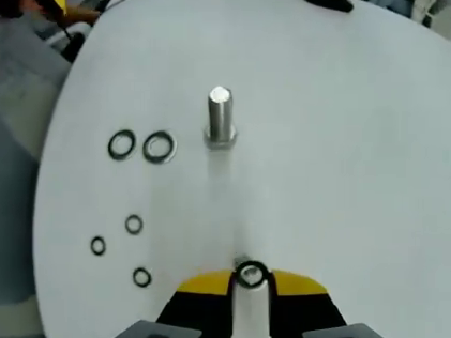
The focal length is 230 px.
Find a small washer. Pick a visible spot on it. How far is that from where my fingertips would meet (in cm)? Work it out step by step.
Where the fingertips would meet: pixel (251, 276), depth: about 12.5 cm
Small washer: pixel (159, 136), depth: about 21.4 cm
Forward = object depth - fingertip depth = 21.4 - 12.5 = 8.9 cm
Right of the fingertips: about -8.9 cm
Down from the fingertips: about -9.8 cm
Total distance = sqrt(forward^2 + right^2 + down^2) = sqrt(8.9^2 + (-8.9)^2 + (-9.8)^2) = 16.0 cm
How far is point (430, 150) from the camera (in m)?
0.244
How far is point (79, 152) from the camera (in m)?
0.201
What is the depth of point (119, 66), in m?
0.246
